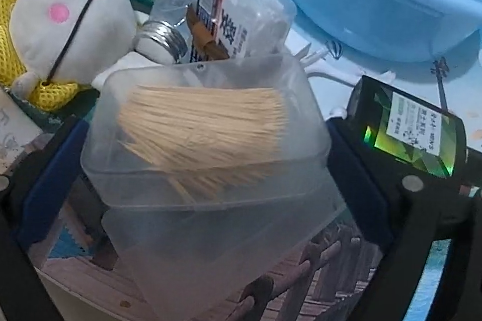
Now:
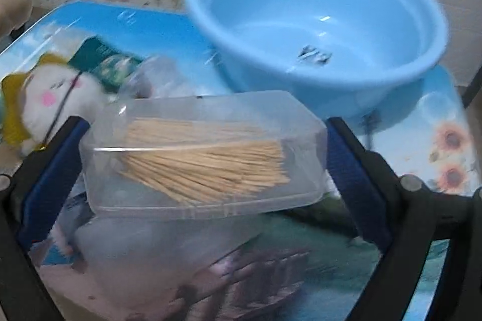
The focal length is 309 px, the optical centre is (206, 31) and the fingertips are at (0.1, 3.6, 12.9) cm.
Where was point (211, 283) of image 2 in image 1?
[287, 273]
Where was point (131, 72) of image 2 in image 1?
out of view
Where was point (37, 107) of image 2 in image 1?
[42, 25]
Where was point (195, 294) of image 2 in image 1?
[271, 288]
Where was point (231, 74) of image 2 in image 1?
out of view
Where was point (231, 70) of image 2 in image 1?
out of view
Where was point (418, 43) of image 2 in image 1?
out of view
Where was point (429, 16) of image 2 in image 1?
out of view
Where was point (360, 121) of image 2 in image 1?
[431, 68]
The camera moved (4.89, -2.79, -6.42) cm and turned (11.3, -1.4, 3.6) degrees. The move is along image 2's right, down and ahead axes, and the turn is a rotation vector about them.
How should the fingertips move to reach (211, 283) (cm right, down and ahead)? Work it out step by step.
Match in image 1: (287, 273)
Lens distortion: too large to triangulate
Depth ~ 15.3 cm
Right of the camera ~ 0.3 cm
Down from the camera ~ 16.6 cm
From the fingertips = (right, down, depth) - fingertips = (0.3, 16.6, 15.3) - (0.1, 3.6, 12.9) = (0.2, 13.0, 2.4) cm
Would closing now pinch that exact spot? no
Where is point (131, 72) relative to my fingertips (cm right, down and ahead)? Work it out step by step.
Match in image 1: out of view, so can't triangulate
Depth ~ 30.0 cm
Right of the camera ~ -7.5 cm
Down from the camera ~ 4.1 cm
From the fingertips = (right, down, depth) - fingertips = (-7.5, 4.1, 30.0) - (0.1, 3.6, 12.9) = (-7.6, 0.5, 17.1) cm
Would closing now pinch that exact spot? no
